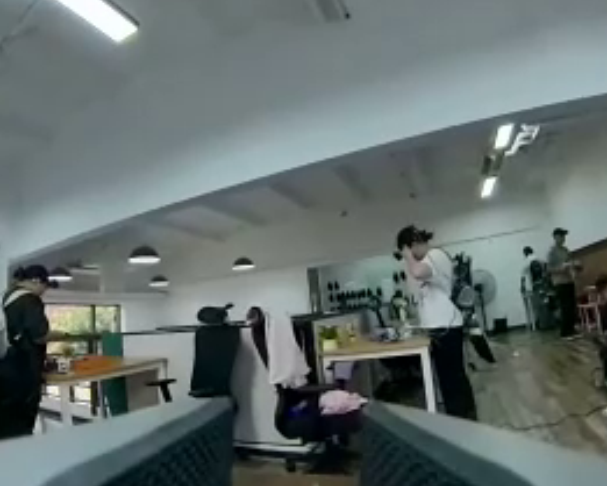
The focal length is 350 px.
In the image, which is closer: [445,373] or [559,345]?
[445,373]

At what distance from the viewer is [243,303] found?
5.551 metres

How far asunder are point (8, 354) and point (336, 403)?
2.045 metres

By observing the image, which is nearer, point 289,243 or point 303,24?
point 303,24

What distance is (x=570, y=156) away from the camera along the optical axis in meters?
4.607

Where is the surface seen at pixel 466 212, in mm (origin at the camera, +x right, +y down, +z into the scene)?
(2499, -455, 5099)

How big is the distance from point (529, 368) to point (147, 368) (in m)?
4.050

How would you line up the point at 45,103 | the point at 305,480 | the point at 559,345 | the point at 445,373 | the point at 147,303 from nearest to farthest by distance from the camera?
1. the point at 305,480
2. the point at 445,373
3. the point at 45,103
4. the point at 559,345
5. the point at 147,303

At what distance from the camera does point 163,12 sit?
259.8 centimetres

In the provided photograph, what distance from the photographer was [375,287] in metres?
5.116

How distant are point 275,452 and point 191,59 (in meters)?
3.635

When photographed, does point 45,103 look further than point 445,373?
Yes

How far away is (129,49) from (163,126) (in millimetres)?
853

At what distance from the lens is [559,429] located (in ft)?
6.355

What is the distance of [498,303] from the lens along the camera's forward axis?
16.378ft

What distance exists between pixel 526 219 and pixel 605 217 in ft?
3.786

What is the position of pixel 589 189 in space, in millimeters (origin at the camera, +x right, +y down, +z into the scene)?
(4320, -777, 4420)

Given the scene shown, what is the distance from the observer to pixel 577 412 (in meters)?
2.081

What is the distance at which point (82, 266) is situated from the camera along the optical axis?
5.519 meters

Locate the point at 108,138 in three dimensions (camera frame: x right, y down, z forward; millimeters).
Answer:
(-2248, -1194, 3636)

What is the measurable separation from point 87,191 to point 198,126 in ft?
5.678

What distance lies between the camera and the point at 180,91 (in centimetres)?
324.6

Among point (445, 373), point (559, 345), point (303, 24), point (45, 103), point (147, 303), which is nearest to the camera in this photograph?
point (445, 373)
